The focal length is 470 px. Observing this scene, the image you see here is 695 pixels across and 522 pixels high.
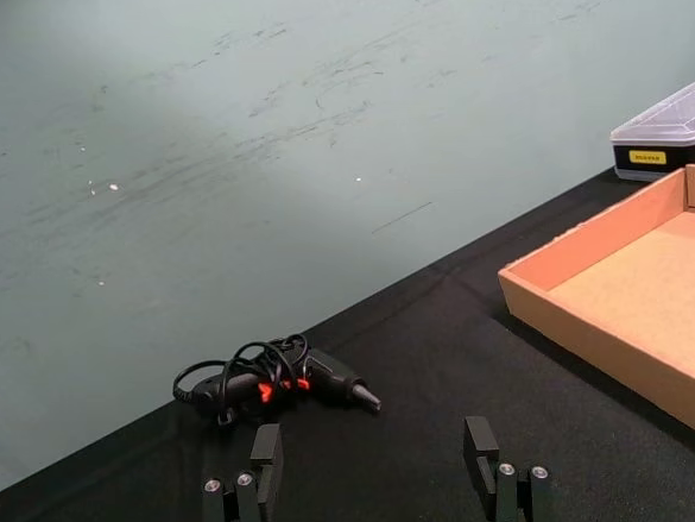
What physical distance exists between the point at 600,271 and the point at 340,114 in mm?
442

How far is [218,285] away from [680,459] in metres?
0.608

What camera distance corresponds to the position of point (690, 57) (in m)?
0.841

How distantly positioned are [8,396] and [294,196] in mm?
498

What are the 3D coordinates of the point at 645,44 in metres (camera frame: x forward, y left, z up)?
(0.802, -0.526, 0.381)

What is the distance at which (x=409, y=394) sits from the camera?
33.5 centimetres

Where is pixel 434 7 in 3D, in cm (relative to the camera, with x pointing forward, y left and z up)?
(67.6, -12.8, 37.2)

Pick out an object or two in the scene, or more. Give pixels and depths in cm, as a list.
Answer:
- bare tabletop (436, 332): 38.5 cm
- case (680, 127): 43.5 cm
- box (591, 332): 27.9 cm

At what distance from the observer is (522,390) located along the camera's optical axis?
0.300 metres

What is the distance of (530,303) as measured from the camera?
1.095ft

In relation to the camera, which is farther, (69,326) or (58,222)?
(69,326)

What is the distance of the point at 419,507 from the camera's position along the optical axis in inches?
10.07

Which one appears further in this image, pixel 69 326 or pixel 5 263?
pixel 69 326

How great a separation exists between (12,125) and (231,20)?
0.302 m

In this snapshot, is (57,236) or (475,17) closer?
(57,236)

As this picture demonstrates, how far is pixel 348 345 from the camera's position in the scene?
415 mm

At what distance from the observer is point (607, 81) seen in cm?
80.4

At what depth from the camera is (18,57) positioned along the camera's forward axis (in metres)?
0.556
